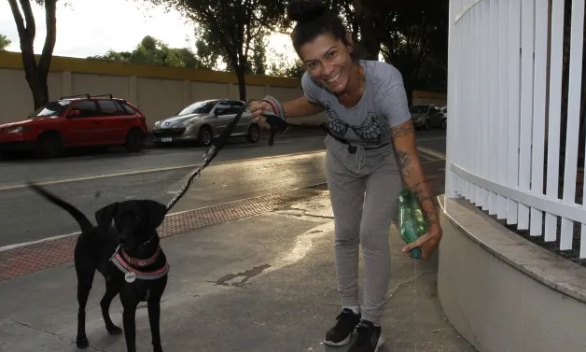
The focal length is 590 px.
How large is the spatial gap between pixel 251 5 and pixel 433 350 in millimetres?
25348

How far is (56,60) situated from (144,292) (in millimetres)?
21964

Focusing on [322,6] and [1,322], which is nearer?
[322,6]

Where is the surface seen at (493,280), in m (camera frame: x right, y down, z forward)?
(1.01, 0.53, 2.91)

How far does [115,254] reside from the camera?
117 inches

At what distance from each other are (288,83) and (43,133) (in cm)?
2194

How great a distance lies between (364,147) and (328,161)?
31 cm

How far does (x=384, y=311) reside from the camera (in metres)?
3.84

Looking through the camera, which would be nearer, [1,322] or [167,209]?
[167,209]

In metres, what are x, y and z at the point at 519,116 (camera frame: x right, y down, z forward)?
(1.25, -0.33, 3.18)

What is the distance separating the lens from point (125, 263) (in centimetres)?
289

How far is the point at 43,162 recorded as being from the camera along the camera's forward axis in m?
13.3

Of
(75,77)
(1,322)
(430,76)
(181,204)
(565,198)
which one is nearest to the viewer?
(565,198)

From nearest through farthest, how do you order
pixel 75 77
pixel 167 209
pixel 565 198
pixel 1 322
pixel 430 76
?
1. pixel 565 198
2. pixel 167 209
3. pixel 1 322
4. pixel 75 77
5. pixel 430 76

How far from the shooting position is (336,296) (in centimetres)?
414

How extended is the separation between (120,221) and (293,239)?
3238mm

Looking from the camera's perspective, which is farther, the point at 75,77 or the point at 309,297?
the point at 75,77

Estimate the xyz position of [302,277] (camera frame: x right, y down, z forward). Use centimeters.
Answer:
(8, 80, 458)

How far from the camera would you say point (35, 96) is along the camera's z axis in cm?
1858

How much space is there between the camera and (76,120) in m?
15.3

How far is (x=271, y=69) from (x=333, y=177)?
60.7m

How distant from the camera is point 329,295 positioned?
4158 mm

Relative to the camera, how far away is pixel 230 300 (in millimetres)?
4087
